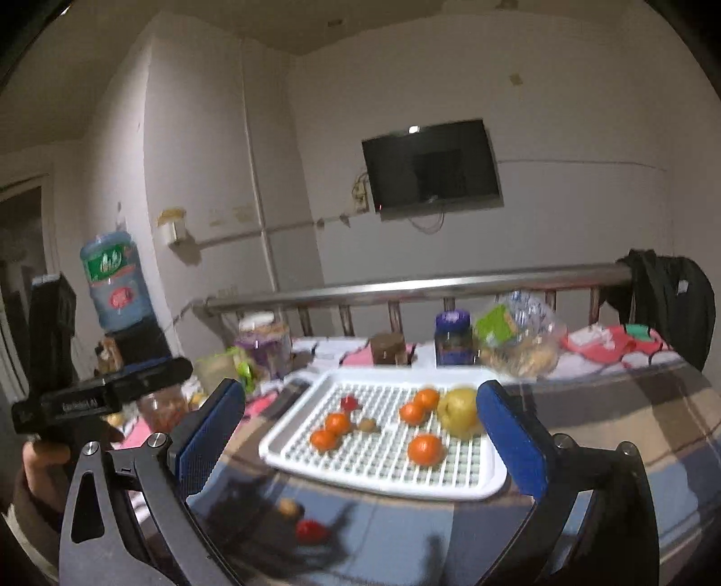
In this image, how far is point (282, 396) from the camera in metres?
0.51

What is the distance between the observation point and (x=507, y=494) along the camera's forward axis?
0.22 meters

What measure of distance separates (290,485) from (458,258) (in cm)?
156.1

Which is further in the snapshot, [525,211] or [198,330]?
[525,211]

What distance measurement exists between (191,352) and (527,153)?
2011 millimetres

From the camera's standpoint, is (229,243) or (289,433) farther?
(229,243)

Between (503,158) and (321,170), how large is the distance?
1.19 metres

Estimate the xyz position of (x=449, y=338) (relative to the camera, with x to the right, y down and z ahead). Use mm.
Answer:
(155, 64, 454)

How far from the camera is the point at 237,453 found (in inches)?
13.97

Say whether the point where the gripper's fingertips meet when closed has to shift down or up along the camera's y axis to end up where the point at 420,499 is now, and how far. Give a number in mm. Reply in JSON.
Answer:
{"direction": "down", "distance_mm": 190}

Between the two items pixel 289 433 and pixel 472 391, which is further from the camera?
pixel 289 433

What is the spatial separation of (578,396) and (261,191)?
5.275 feet

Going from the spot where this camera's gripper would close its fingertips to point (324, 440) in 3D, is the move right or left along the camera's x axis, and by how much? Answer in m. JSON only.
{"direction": "left", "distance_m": 0.047}

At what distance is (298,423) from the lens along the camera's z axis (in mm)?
403

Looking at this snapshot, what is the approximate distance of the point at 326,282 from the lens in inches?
79.09

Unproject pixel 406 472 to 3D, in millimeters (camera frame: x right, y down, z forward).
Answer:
(58, 208, 287)

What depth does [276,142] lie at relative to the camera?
4.948ft

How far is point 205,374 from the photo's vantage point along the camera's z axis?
1.454 ft

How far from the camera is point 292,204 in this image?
1.68 meters

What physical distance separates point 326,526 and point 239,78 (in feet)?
6.32

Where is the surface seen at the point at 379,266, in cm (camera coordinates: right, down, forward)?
(13.7, -22.7, 182.0)

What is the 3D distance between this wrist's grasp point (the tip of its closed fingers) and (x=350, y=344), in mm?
592

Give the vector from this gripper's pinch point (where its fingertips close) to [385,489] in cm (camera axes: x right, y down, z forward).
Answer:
(2.7, 16.3, 11.4)

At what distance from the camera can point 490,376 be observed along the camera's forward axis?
0.41 meters

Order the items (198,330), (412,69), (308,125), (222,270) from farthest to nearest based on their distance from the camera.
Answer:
(308,125) → (412,69) → (222,270) → (198,330)

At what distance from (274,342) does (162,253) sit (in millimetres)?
721

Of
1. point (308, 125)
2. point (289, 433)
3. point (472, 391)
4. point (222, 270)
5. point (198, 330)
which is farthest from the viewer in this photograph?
point (308, 125)
